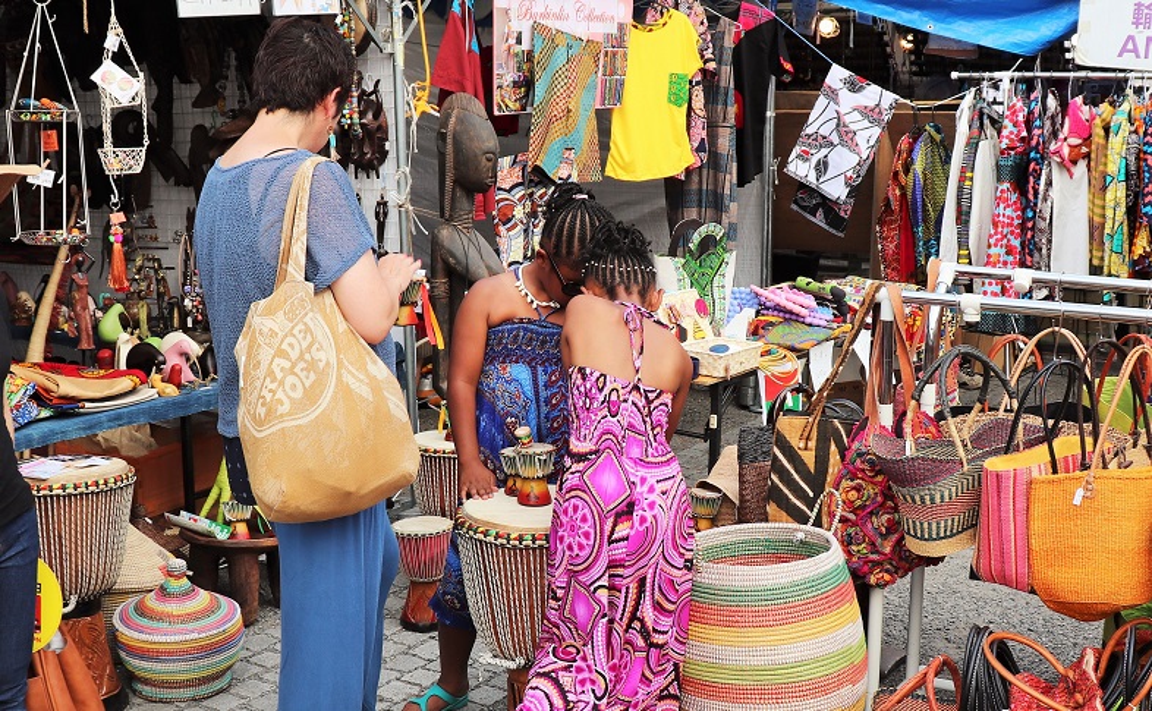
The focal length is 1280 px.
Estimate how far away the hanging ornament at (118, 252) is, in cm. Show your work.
Edges: (118, 210), (118, 293)
True size: about 34.0 cm
Size in pixels = 293 - 210 = 83 px
Distance = focal length * true size / size in pixels = 1280 * 34.0 / 83 = 524.3 cm
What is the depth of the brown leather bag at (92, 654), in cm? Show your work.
Edges: (82, 616), (104, 699)
True size: about 27.8 cm
Size in pixels = sqrt((104 - 82)^2 + (699 - 616)^2) = 86 px
Distance = focal length * true size / size in pixels = 1280 * 27.8 / 86 = 413.8 cm
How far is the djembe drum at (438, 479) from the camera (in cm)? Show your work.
Edges: (436, 429), (436, 516)
True size: about 32.3 cm
Size in pixels = 516 - 429 = 87 px
Distance = focal length * true size / size in pixels = 1280 * 32.3 / 87 = 475.2 cm
